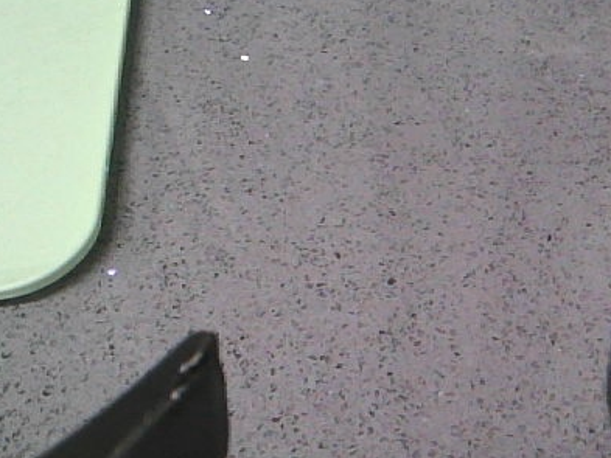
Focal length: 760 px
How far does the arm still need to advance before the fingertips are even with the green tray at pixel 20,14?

13.5 inches

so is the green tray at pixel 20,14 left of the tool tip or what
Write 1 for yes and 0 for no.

1

